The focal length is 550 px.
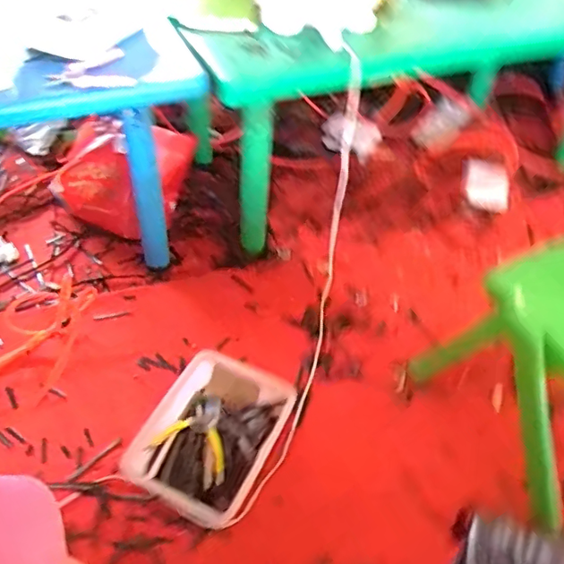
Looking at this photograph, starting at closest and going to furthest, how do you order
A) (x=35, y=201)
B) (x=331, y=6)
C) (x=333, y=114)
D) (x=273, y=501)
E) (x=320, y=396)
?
(x=273, y=501) → (x=320, y=396) → (x=331, y=6) → (x=35, y=201) → (x=333, y=114)

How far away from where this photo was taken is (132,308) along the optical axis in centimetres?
125.3

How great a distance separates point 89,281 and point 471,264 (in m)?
1.01

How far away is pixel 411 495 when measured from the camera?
96.3 cm

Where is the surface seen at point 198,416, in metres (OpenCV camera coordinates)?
(-0.156, 0.250, 1.010)

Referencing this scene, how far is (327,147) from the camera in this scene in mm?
1728

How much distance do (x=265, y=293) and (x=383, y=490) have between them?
520 mm

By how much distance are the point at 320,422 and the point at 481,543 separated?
0.56 meters

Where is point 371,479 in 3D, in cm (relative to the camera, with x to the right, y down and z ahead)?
(15.8, 35.1, 98.5)

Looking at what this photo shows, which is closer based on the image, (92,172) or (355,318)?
(355,318)

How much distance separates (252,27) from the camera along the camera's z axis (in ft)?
3.92

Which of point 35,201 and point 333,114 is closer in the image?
point 35,201

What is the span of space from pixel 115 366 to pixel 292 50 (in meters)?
0.75

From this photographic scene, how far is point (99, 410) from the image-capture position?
1052mm

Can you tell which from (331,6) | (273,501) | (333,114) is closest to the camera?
(273,501)

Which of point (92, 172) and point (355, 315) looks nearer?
point (355, 315)

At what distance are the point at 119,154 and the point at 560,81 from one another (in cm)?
164.7

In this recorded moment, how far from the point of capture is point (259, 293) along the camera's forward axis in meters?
1.29

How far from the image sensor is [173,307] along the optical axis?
127.5 centimetres

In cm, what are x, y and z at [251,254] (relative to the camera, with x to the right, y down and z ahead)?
(-7.9, -6.9, 137.8)

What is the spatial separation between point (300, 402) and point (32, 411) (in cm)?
51.6

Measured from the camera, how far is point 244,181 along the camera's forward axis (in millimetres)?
1280

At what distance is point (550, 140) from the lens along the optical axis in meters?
2.15
